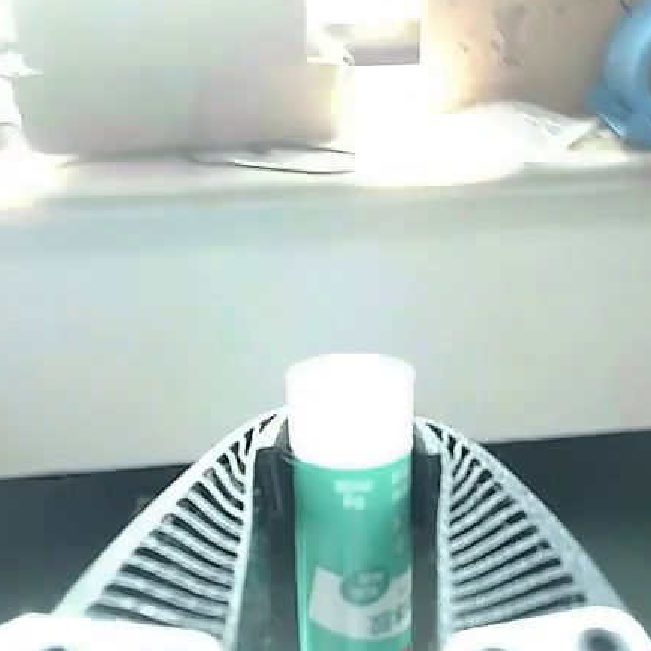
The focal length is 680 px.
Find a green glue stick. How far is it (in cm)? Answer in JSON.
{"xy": [351, 557], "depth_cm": 12.1}
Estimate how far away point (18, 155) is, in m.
0.411
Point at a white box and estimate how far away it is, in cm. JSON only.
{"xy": [171, 68], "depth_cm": 37.6}
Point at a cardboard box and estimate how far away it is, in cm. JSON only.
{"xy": [530, 32], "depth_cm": 45.1}
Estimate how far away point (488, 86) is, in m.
0.469
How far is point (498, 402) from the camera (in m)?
0.521
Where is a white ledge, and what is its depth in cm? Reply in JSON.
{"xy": [380, 302], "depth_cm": 45.9}
